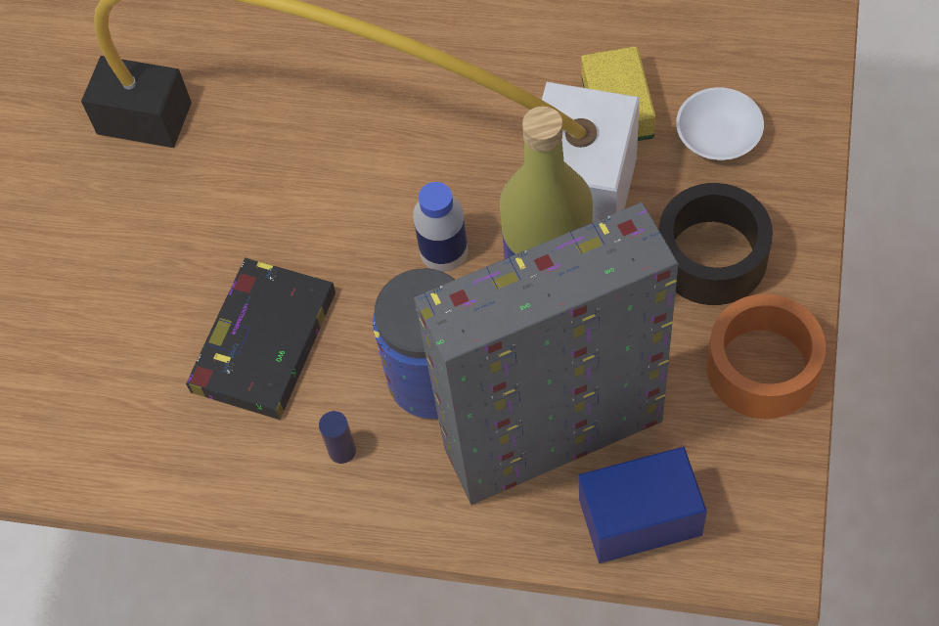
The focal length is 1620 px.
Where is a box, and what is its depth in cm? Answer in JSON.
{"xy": [551, 351], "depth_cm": 121.3}
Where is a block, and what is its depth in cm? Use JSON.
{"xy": [642, 505], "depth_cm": 133.0}
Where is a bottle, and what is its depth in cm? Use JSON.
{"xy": [440, 228], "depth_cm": 145.1}
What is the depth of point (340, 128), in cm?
159.7
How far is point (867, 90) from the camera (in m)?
2.414
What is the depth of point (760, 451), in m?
1.411
